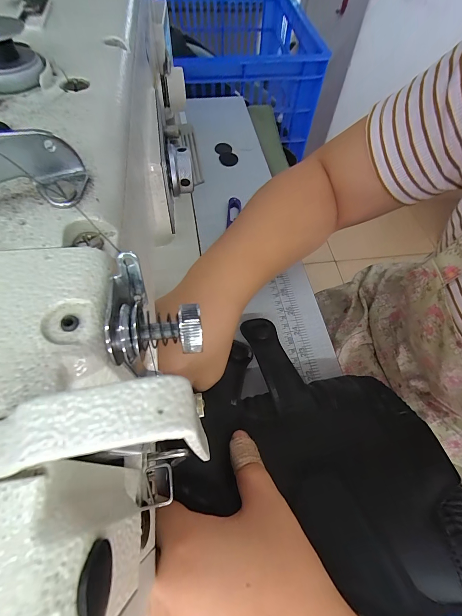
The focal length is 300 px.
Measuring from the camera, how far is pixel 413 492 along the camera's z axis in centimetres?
18.8

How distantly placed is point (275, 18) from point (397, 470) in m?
1.117

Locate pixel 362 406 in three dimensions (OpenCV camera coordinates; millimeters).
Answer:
(107, 81, 242)

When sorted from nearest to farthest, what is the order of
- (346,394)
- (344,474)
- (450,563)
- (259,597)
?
(259,597)
(450,563)
(344,474)
(346,394)

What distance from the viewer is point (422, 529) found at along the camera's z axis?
17.3 centimetres

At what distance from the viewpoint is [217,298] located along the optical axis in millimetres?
218

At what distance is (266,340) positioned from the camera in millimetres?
291

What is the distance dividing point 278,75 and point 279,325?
526mm

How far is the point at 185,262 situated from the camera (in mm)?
374

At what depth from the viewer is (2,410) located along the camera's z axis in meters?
0.061

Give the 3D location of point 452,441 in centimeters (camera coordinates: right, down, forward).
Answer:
(29.5, 17.7, 39.5)

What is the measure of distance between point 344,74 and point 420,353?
116.6cm

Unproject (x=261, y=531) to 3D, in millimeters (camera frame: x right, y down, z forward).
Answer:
(16, 113, 150)

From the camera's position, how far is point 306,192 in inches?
10.84

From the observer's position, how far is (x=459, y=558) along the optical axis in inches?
6.31

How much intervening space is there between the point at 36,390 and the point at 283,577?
13.9 cm

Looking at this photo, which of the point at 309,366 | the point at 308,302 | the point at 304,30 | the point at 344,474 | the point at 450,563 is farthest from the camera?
the point at 304,30

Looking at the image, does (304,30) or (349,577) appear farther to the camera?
(304,30)

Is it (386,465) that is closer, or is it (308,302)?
(386,465)

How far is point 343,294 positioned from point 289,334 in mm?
248

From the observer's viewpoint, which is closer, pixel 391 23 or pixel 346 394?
pixel 346 394

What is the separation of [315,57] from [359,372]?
23.13 inches

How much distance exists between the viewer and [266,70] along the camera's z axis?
57.5 centimetres
